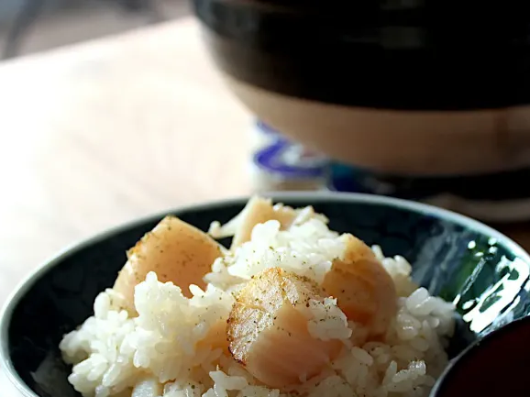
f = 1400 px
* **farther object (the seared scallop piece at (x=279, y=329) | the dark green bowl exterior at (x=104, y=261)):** the dark green bowl exterior
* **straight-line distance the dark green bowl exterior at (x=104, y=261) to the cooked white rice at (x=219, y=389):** 0.075 m
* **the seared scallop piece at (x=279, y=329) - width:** 0.026 m
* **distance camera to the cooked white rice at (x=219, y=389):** 0.311 m
